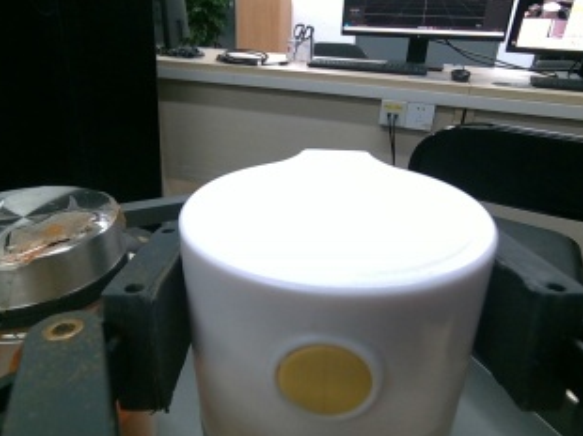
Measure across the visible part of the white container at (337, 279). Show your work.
Actual size ≈ 5.2 cm
Edges: (189, 297), (484, 297)
Apparent size = 484 - 189 = 295 px
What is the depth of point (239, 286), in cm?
6.3
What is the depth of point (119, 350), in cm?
6.9
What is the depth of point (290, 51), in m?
1.69
